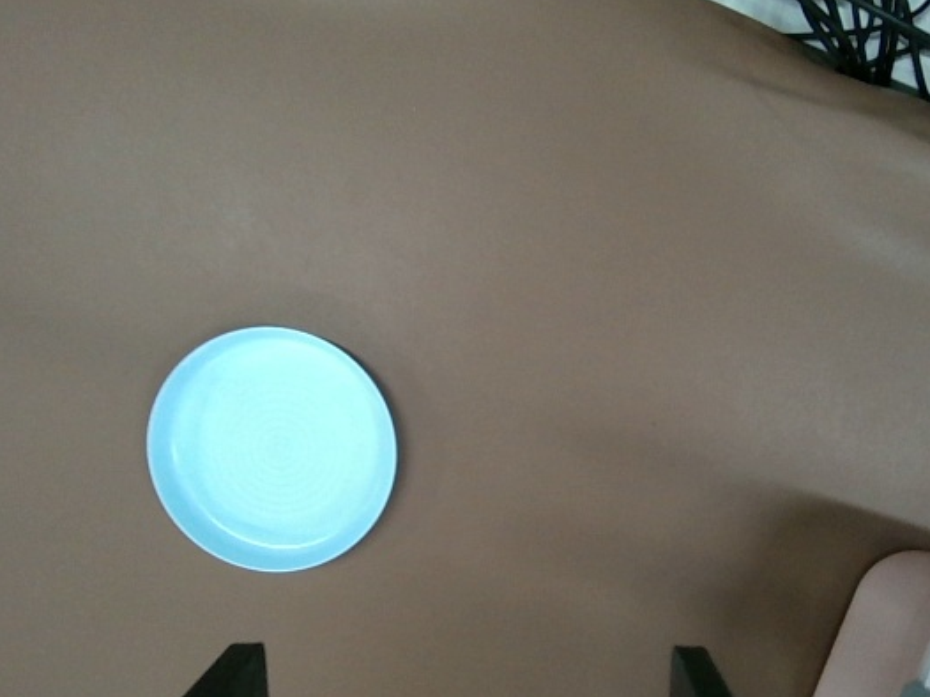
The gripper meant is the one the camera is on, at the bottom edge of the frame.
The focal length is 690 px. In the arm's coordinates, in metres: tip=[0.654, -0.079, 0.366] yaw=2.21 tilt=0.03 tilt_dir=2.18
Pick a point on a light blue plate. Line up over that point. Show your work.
Light blue plate: at (271, 434)
Where the gripper would land: (483, 463)
Error right in the picture ≈ -0.160 m
Error up in the picture ≈ 0.028 m
Picture right, in the arm's axes = (cos(yaw), sin(yaw)) = (cos(2.21), sin(2.21)) = (-0.597, 0.803)
Picture up, in the arm's axes = (-sin(yaw), cos(yaw)) = (-0.803, -0.597)
Move = error right × picture right + error up × picture up = -0.160 × (-0.597, 0.803) + 0.028 × (-0.803, -0.597) = (0.073, -0.145) m
New position = tip + move = (0.654, -0.079) + (0.073, -0.145) = (0.727, -0.224) m
Length of the move = √(0.073² + (-0.145)²) = 0.162 m
Lined up already (within 0.02 m)? 0.162 ≥ 0.02, so no
